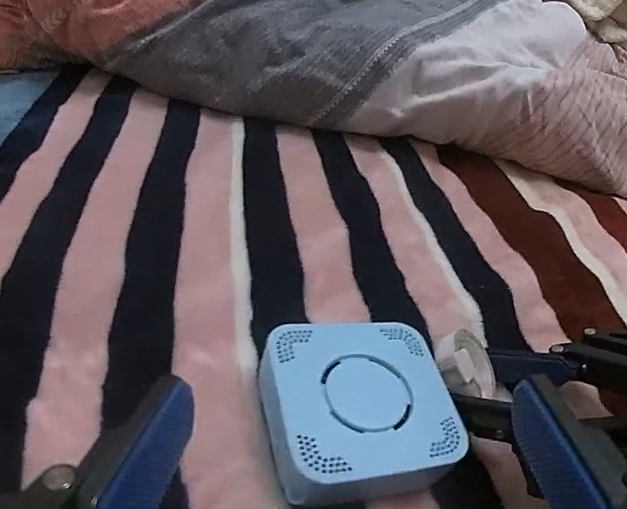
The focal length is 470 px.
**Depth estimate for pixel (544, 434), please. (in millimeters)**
Roughly 98 mm.

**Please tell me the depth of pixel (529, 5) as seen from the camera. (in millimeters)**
Roughly 575 mm.

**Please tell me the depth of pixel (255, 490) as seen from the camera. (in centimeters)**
Roughly 17.2 cm.

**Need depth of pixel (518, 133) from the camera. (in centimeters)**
Roughly 44.1 cm.

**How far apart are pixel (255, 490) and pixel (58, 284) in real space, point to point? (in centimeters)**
Roughly 14.6 cm.

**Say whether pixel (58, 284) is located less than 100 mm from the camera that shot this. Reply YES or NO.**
NO.

